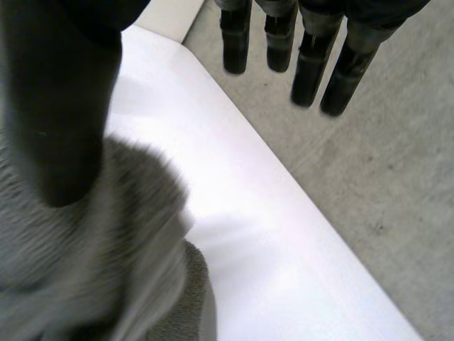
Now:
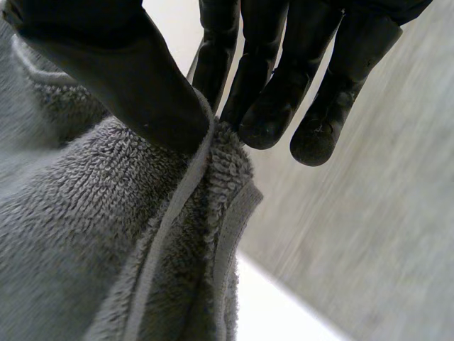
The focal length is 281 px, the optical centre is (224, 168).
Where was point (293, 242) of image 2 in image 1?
[319, 137]
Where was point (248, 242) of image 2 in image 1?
[272, 129]
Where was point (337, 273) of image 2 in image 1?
[355, 178]
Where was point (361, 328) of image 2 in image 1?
[360, 234]
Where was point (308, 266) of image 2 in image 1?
[328, 165]
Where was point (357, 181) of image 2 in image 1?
[421, 81]
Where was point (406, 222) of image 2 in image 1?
out of view
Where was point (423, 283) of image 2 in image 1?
[448, 207]
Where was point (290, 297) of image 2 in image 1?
[298, 189]
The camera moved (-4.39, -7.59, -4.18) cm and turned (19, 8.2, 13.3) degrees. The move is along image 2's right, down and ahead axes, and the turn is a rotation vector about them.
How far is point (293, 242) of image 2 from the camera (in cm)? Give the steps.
Same point in image 1: (319, 137)
Lens distortion: small
With the camera's turn undone = (319, 137) rotated by (-19, -8.2, -13.3) degrees = (278, 214)
Parallax in y = 214 − 242 = -28 px
Pixels from centre = 214 − 168 = 46 px
Depth = (focal length × move down − pixels from centre × move ahead) / parallax = (281 × (-7.59) − 46 × (-4.18)) / (-28) = (-2132.79 − (-192.28)) / (-28) = -1940.51 / (-28) = 69.3 cm
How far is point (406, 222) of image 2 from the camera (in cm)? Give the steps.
Same point in image 1: out of view, so can't triangulate
Depth ≈ 55.4 cm
